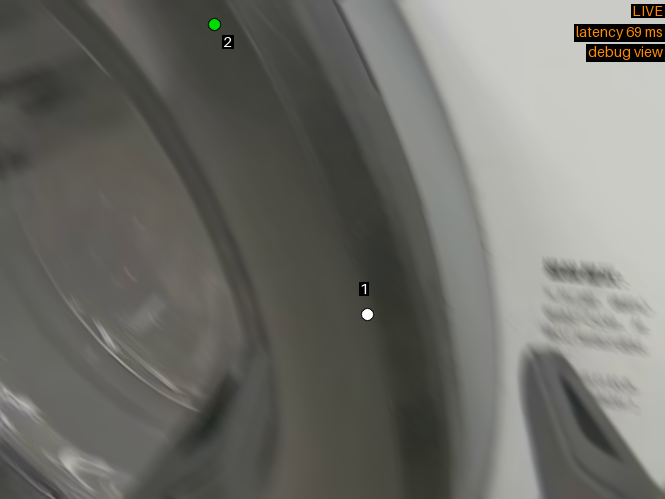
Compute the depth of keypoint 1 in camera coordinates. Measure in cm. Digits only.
15.7
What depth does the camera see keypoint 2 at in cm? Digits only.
14.4
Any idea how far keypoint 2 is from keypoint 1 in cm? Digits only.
7.5
